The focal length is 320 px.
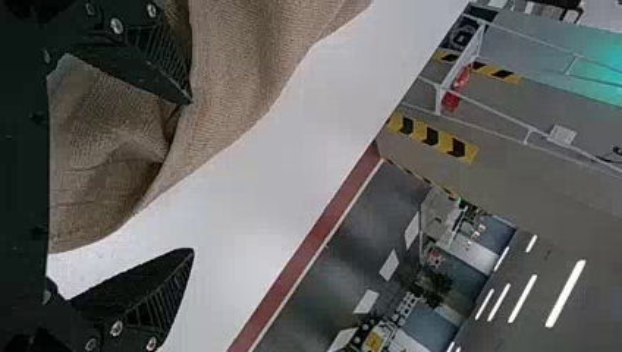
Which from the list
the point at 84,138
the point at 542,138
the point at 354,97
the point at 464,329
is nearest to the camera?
the point at 84,138

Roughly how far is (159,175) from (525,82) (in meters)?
2.503

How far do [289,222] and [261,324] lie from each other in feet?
8.887

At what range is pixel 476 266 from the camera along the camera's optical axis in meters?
12.676

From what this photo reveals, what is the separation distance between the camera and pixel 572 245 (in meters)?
2.196

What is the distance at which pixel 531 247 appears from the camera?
9.026 meters

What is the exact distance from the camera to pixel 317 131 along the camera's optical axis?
396 mm

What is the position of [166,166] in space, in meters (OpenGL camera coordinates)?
(-0.105, 0.006, -0.224)

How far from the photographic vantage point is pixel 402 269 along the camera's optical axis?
887.8 cm

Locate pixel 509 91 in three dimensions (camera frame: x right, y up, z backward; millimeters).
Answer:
(1302, 558, -2122)

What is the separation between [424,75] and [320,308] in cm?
312.7

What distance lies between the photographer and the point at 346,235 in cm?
352.2

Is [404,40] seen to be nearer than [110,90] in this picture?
No

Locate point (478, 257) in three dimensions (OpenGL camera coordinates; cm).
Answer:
(649.7, -329.7, -1260.9)

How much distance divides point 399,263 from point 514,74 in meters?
6.588

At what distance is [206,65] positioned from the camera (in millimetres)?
217

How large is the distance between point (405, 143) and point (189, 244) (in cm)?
230.9

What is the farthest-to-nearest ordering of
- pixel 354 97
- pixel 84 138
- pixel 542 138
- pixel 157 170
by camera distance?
pixel 542 138 > pixel 354 97 > pixel 157 170 > pixel 84 138

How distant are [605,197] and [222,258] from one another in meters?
2.166

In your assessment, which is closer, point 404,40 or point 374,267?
point 404,40

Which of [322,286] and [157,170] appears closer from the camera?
[157,170]

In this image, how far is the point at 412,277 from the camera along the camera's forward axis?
43.159 feet

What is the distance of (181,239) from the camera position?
11.74 inches
